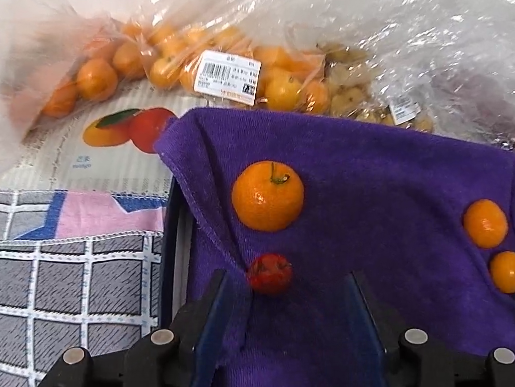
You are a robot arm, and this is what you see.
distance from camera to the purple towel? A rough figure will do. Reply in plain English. The camera's distance to the purple towel comes out to 9 in.
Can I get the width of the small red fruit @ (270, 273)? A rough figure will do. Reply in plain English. The width of the small red fruit @ (270, 273) is 1 in.
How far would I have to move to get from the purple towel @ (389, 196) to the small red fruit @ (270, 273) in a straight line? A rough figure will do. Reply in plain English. The distance from the purple towel @ (389, 196) to the small red fruit @ (270, 273) is 5 in.
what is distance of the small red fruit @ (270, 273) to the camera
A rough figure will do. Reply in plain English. The small red fruit @ (270, 273) is at a depth of 6 in.
